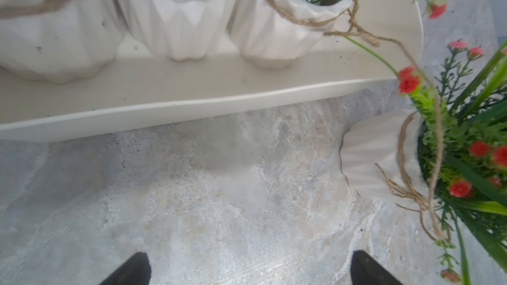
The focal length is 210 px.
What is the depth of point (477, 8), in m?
0.396
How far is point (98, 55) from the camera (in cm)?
14.7
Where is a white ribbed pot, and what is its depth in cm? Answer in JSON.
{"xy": [177, 11], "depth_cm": 13.0}
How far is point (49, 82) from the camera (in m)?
0.153
